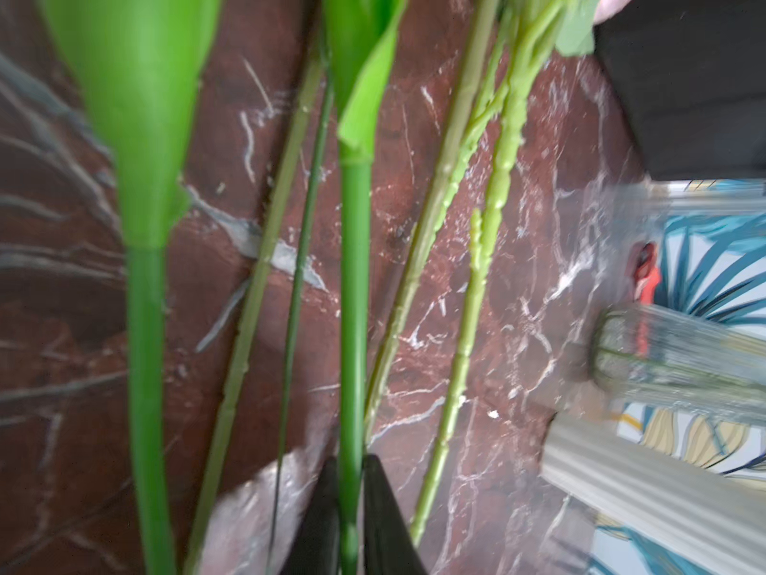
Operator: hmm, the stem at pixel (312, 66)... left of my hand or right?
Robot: left
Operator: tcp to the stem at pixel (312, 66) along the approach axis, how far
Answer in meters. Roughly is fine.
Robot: 0.04 m
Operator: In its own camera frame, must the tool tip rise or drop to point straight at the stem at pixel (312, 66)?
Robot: up
